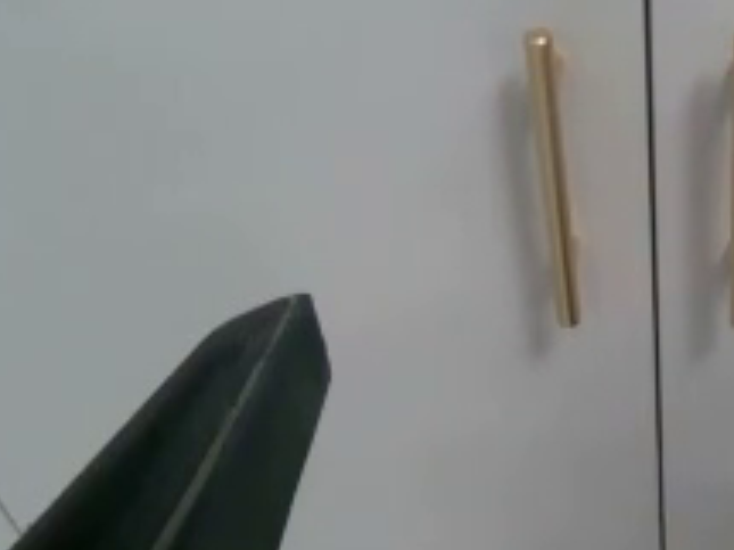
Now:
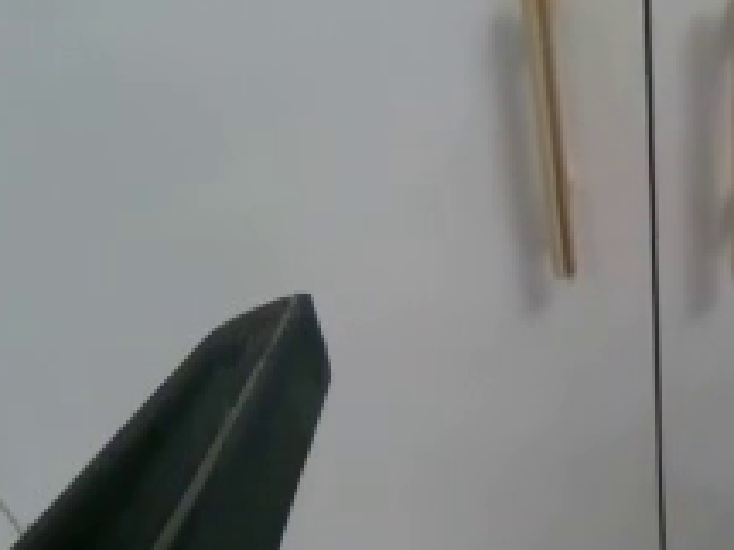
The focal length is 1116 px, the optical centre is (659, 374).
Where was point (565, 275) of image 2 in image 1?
[569, 324]
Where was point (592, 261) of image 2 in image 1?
[595, 311]
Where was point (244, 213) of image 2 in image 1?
[259, 263]
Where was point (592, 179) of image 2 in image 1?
[595, 232]
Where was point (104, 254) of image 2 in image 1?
[123, 301]
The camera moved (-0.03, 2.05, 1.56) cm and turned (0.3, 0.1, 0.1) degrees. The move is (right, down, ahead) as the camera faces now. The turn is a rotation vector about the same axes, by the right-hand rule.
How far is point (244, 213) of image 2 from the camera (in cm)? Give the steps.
In image 1: (259, 263)
Lens distortion: small
With the camera's turn undone = (259, 263) rotated by (-0.3, -0.1, -0.1) degrees = (257, 270)
Shift in y = 270 - 213 = 57 px
Pixels from centre = 270 - 374 = -104 px
Depth = (focal length * move down - pixels from centre * move ahead) / shift = (1116 * 2.05 - (-104) * 1.56) / 57 = (2287.8 - (-162.24)) / 57 = 2450.04 / 57 = 43.0 cm
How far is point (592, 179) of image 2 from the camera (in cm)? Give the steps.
In image 1: (595, 232)
Lens distortion: small
With the camera's turn undone = (595, 232) rotated by (-0.3, -0.1, -0.1) degrees = (593, 238)
Shift in y = 238 - 179 = 59 px
Pixels from centre = 238 - 374 = -136 px
Depth = (focal length * move down - pixels from centre * move ahead) / shift = (1116 * 2.05 - (-136) * 1.56) / 59 = (2287.8 - (-212.16)) / 59 = 2499.96 / 59 = 42.4 cm
